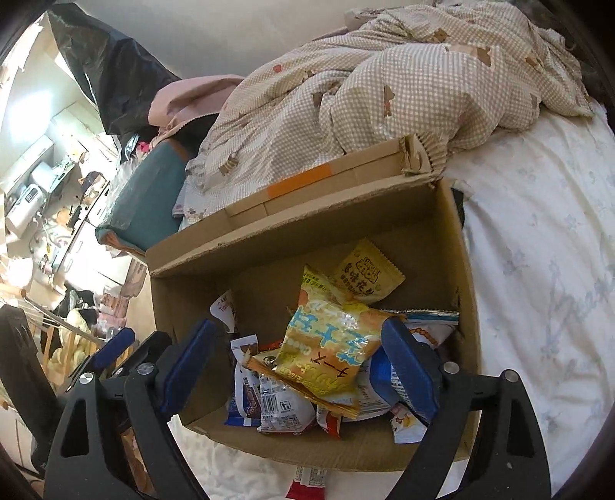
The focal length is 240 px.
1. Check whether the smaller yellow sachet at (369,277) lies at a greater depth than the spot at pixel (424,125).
No
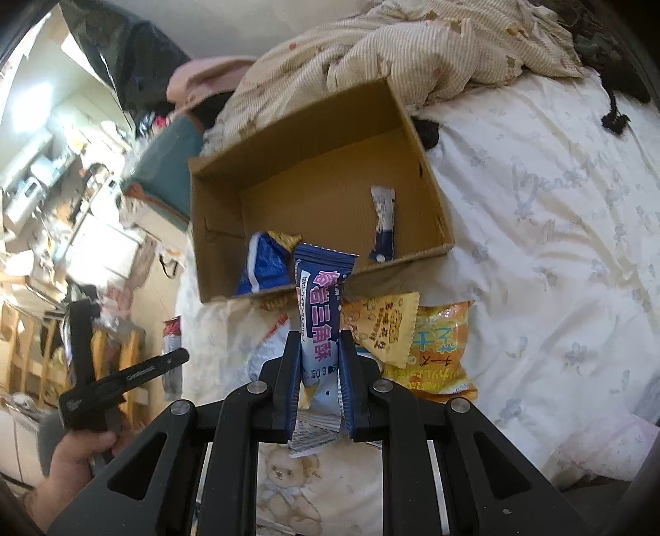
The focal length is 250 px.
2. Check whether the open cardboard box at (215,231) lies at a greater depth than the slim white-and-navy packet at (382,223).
Yes
